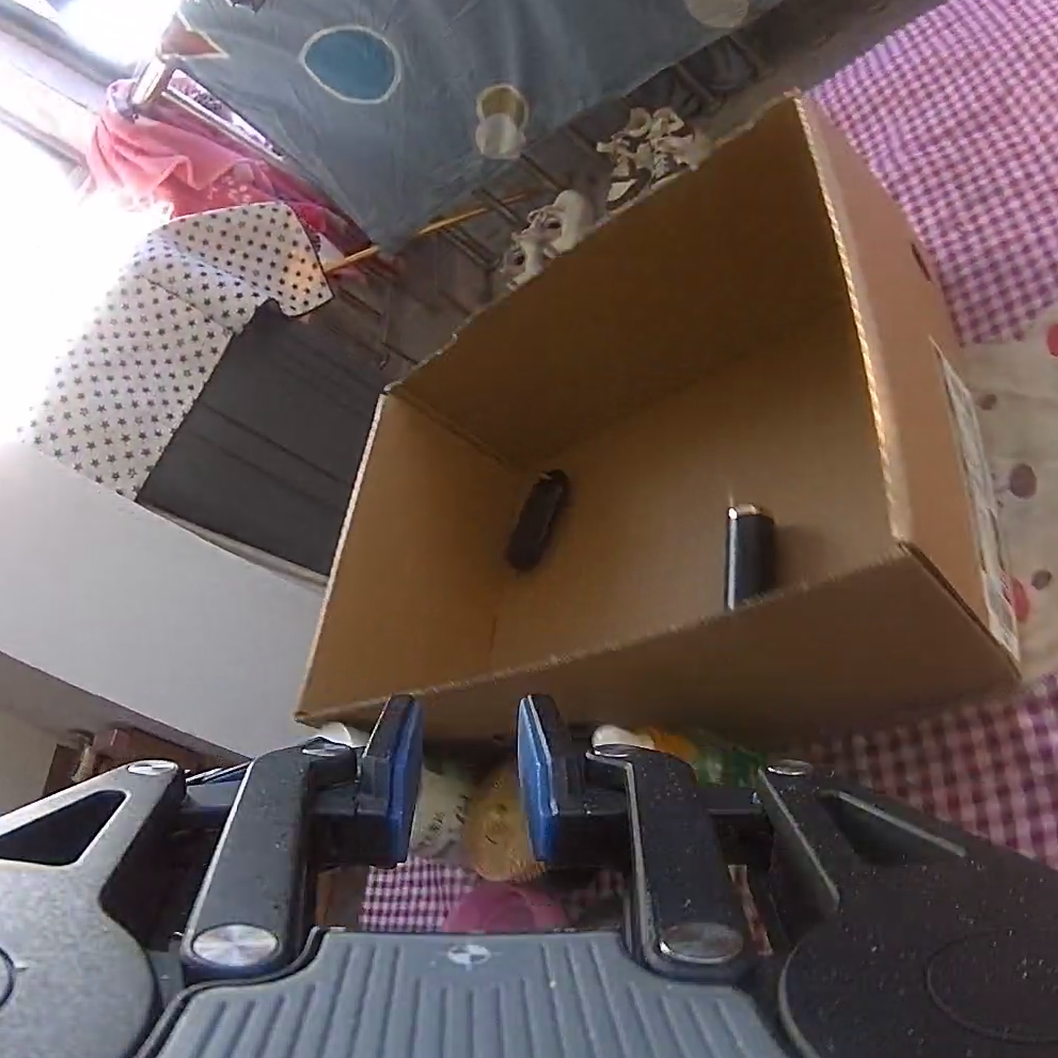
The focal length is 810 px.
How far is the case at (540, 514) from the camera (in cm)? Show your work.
Physical size ≈ 6.5 cm
Edge pixels: (516, 571), (560, 470)
Apparent size = √((560 − 516)² + (571 − 470)²) = 110 px
Distance from the camera = focal length × physical size ÷ apparent size = 810 × 6.5 ÷ 110 = 47.9 cm
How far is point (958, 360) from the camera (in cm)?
27.6
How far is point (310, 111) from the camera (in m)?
1.615
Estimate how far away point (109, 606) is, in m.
1.029
